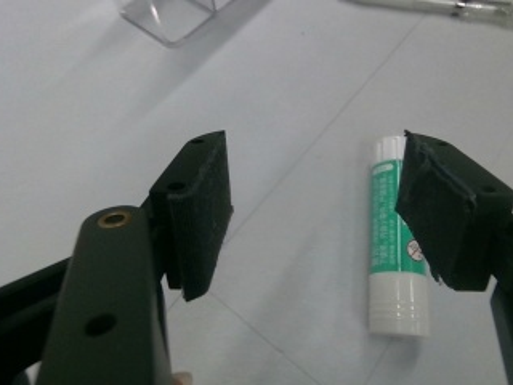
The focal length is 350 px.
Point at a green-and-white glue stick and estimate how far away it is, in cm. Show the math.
Position in the image: (393, 241)
Edges: (398, 137), (398, 336)
Size in pixels = 336 - 137 = 199 px
Physical size ≈ 9.6 cm
Distance from the camera = focal length * physical size / size in pixels = 350 * 9.6 / 199 = 16.9 cm
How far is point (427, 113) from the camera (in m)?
0.22
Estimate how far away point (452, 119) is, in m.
0.21
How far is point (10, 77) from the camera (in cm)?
22.6
